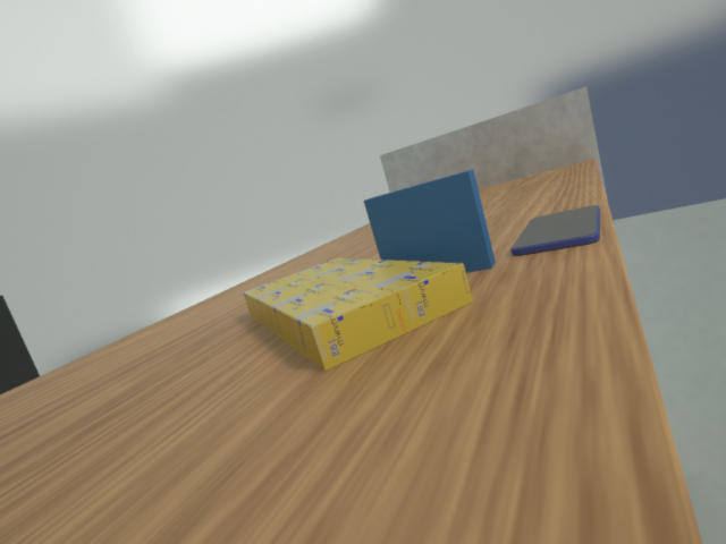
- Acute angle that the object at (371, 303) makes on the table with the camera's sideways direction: 64°
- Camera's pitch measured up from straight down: 80°
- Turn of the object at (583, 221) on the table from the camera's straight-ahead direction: 32°
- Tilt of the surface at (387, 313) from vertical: 0°
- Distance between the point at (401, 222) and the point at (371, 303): 15.7 cm
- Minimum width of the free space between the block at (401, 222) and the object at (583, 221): 1.8 cm
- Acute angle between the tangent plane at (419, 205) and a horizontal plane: 90°
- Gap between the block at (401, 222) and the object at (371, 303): 0.4 cm
